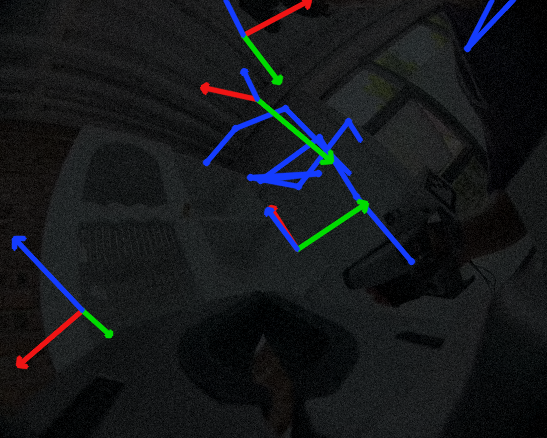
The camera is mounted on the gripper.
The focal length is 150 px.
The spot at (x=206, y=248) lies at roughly 29.6 cm from the camera.
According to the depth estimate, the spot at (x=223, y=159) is 157.6 cm from the camera.
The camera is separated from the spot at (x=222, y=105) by 127.2 cm.
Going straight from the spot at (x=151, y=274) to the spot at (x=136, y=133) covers 106.0 cm.
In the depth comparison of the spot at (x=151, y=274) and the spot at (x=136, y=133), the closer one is the spot at (x=151, y=274).
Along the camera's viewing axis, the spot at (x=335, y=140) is 111.1 cm out.
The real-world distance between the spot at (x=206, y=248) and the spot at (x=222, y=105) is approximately 162.0 cm.
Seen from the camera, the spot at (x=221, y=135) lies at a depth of 113.9 cm.
